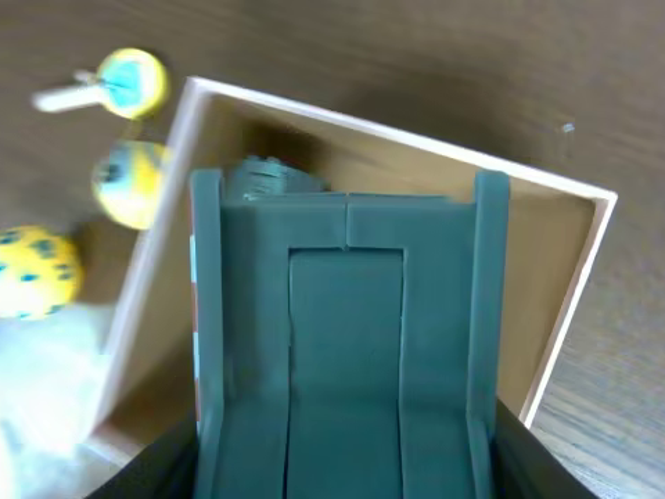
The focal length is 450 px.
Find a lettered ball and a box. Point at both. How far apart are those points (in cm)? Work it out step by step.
Lettered ball: pixel (24, 270), depth ≈ 29.6 cm
Box: pixel (237, 122), depth ≈ 24.5 cm
Difference in the image plane ≈ 17.4 cm
Depth difference = 29.6 - 24.5 = 5.1 cm
Distance = √(difference in the image plane² + depth difference²) = √(17.4² + 5.1²) = 18.1 cm
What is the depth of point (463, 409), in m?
0.08
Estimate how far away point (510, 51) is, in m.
0.27
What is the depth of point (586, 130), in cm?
25.7
